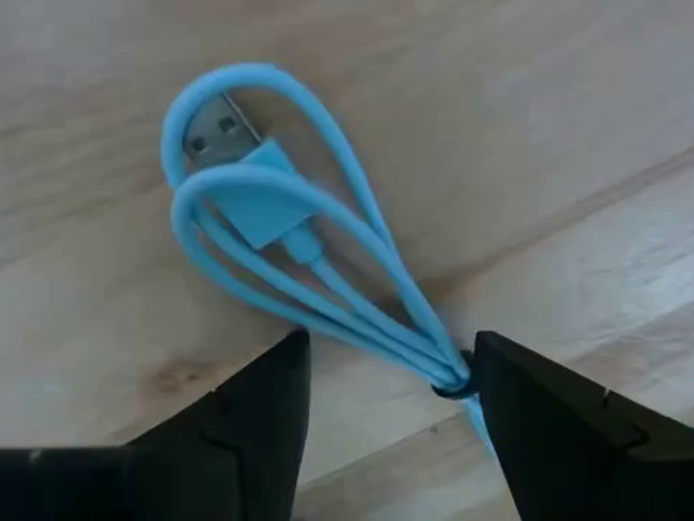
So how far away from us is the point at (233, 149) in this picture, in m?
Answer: Looks like 0.082m.
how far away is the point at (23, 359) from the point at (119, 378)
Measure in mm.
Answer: It comes to 19mm.
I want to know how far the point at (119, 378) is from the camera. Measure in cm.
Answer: The point at (119, 378) sits about 10.5cm away.
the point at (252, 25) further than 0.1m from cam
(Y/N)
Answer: N
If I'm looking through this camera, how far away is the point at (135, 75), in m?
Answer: 0.076m from the camera.
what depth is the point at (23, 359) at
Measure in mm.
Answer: I'd estimate 99mm.
